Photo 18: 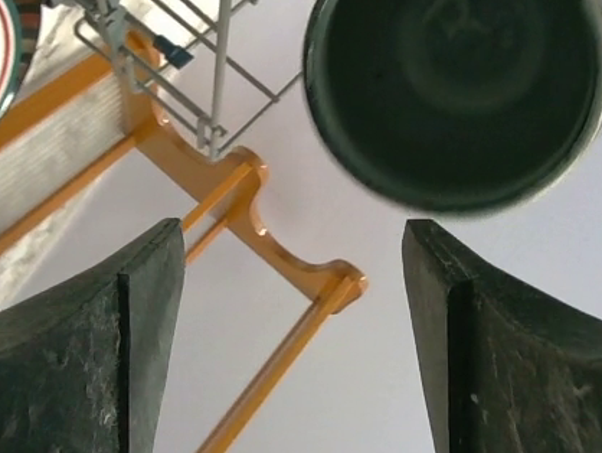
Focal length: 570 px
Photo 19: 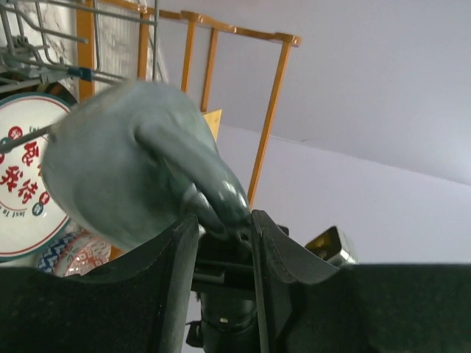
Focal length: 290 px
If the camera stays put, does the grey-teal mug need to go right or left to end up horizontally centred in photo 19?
right
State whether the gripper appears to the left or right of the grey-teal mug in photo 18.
left
